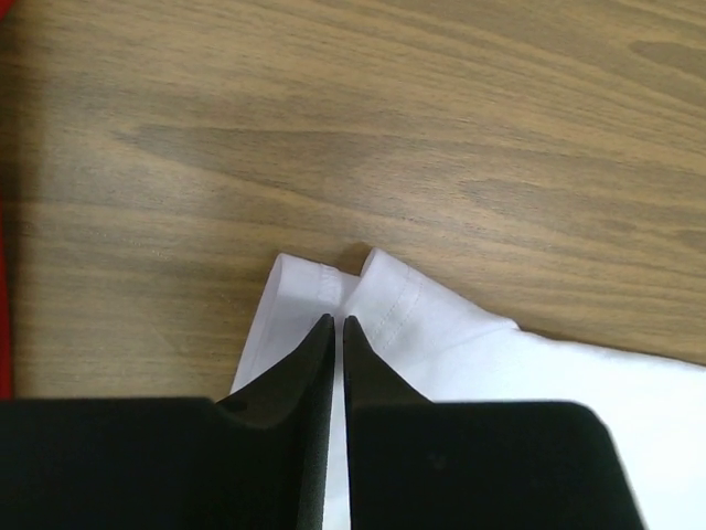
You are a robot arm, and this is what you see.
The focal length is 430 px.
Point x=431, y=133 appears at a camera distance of 161 mm.
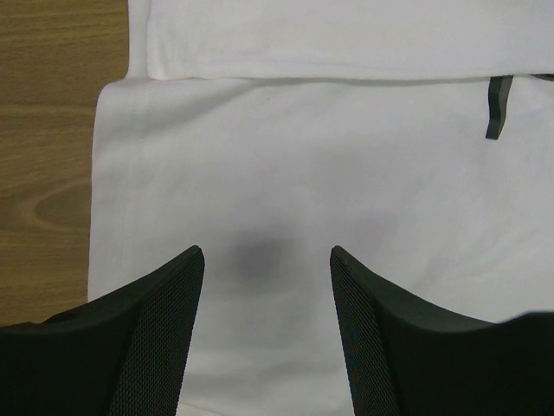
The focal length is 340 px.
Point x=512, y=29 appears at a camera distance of 183 mm.
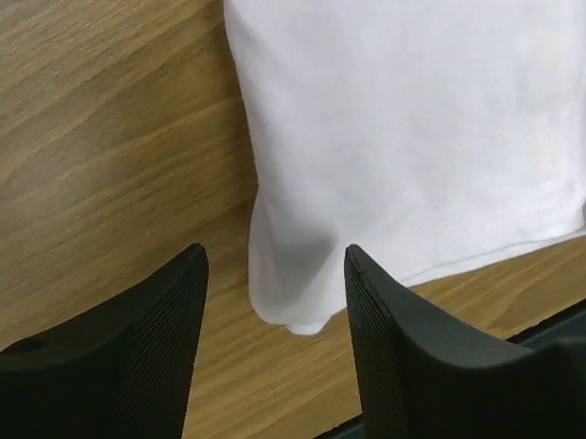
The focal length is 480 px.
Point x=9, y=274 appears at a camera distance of 160 mm.
